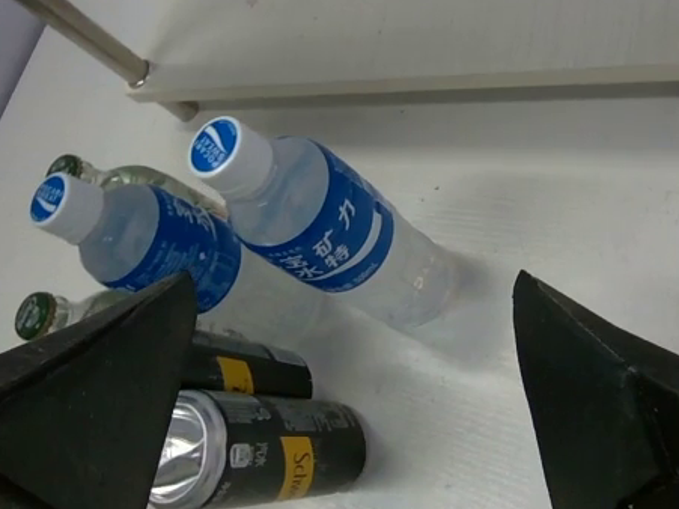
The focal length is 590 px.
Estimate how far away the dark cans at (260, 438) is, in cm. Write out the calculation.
Real size ≈ 5.2 cm
Edge pixels: (256, 503), (263, 395)
Apparent size = sqrt((263 - 256)^2 + (503 - 395)^2) = 108 px
Depth = focal length * real size / apparent size = 590 * 5.2 / 108 = 28.4 cm
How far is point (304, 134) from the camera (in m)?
0.508
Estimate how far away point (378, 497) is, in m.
0.367
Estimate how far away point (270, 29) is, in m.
0.481
